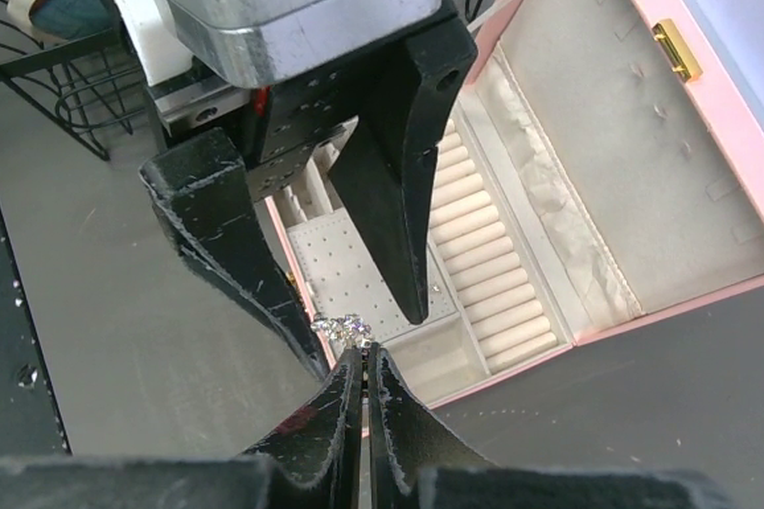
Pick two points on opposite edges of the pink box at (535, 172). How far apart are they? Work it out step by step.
Actual span ≈ 23.7 cm
Edge pixels: (482, 28), (597, 339)
Apparent span = √((597 - 482)² + (339 - 28)²) = 332 px
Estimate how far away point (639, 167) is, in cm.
30.0
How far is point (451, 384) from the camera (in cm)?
40.5
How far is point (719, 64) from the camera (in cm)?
24.2
